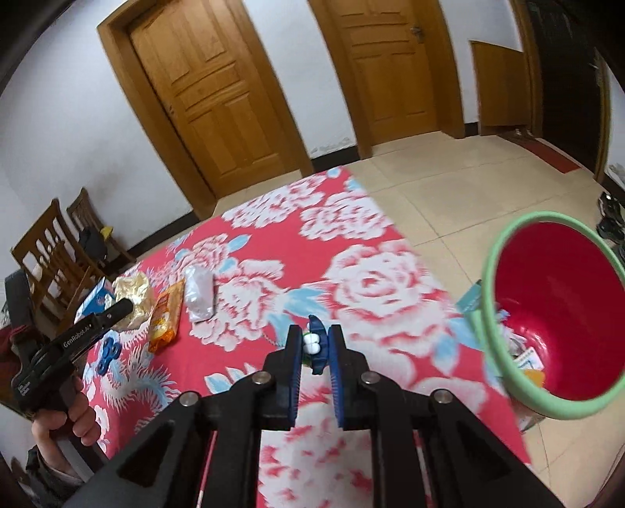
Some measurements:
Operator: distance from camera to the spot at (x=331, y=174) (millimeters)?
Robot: 375mm
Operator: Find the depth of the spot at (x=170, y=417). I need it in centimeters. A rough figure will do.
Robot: 5cm
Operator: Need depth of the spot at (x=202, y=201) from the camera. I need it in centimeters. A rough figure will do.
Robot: 175cm
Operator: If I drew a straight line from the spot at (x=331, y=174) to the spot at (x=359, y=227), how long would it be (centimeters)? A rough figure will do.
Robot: 16cm
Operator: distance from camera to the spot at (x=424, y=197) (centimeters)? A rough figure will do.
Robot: 113cm
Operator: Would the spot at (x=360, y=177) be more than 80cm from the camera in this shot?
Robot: yep
